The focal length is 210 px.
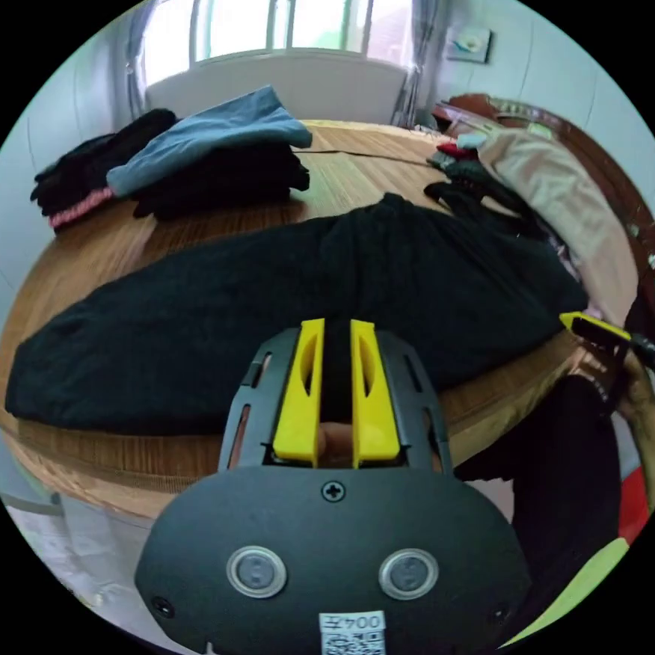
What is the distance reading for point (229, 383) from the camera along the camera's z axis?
185 mm

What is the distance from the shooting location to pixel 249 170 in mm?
335

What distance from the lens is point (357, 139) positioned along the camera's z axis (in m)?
0.848

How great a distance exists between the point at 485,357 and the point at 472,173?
2.428ft

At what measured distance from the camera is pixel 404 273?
0.266 metres

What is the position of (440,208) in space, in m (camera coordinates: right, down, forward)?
(0.323, -0.343, 0.495)

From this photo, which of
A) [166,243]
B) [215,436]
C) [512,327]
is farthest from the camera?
[166,243]

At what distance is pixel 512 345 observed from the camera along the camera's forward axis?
23.6 cm

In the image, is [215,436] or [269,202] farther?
[269,202]

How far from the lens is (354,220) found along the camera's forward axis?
0.304 m

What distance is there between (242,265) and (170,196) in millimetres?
300

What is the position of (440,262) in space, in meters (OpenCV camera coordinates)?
(0.171, -0.099, 0.282)

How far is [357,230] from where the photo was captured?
0.963 feet

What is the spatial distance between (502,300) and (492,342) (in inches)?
3.53

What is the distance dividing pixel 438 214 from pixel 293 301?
31.3 centimetres

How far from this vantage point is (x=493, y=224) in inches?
17.97

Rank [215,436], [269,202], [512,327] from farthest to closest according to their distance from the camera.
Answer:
[269,202]
[512,327]
[215,436]

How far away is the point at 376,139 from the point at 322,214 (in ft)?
3.359

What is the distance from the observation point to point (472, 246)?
304 millimetres

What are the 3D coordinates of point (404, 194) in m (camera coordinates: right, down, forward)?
(0.212, -0.371, 0.497)

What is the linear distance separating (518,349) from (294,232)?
0.380 meters

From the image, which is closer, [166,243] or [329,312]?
[329,312]

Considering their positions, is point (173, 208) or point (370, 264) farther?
point (173, 208)
